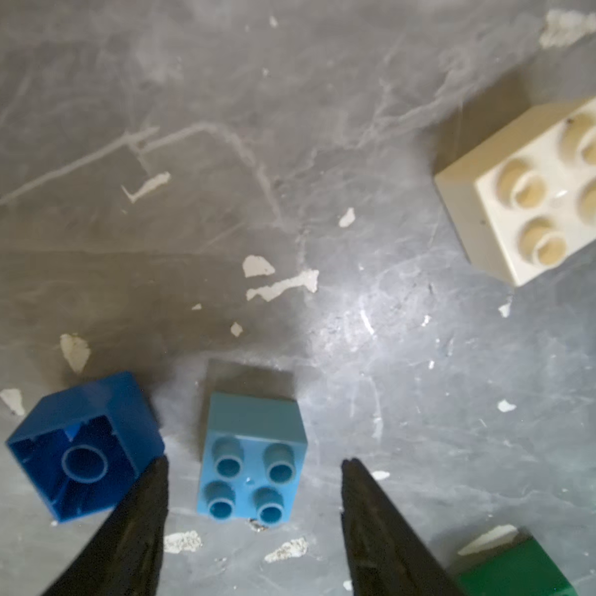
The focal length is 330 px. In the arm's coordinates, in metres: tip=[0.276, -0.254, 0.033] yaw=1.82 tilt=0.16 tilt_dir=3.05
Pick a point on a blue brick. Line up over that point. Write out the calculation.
Blue brick: pixel (86, 441)
Going straight down, the gripper lands at: (248, 459)
Error right in the image ~ -0.047 m
Error up in the image ~ 0.010 m
Image right, in the arm's axes = (cos(yaw), sin(yaw)) = (cos(1.82), sin(1.82)) = (-0.247, 0.969)
Image up, in the arm's axes = (-sin(yaw), cos(yaw)) = (-0.969, -0.247)
Move = error right * image right + error up * image up = -0.047 * (-0.247, 0.969) + 0.010 * (-0.969, -0.247) = (0.002, -0.048) m
Goal = tip + move = (0.276, -0.254) + (0.002, -0.048) = (0.278, -0.302) m
Length of the move = sqrt(0.002**2 + (-0.048)**2) = 0.048 m
Lined up before moving (within 0.02 m)? 0.048 >= 0.02, so no
